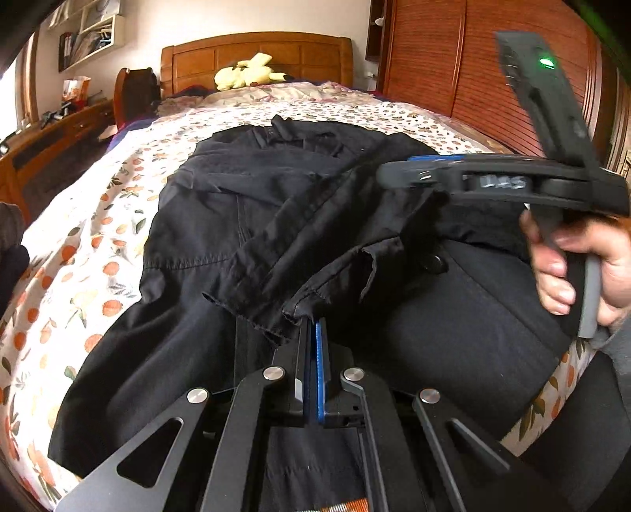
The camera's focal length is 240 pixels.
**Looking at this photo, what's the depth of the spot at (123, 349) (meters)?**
0.107 meters

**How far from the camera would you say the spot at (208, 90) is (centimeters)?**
121.9 centimeters

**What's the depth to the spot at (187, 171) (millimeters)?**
293 millimeters

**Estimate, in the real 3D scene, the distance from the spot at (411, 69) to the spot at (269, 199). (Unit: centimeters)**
154.8 centimeters

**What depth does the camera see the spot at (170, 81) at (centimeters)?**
115.9 centimeters

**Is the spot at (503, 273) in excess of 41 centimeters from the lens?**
no

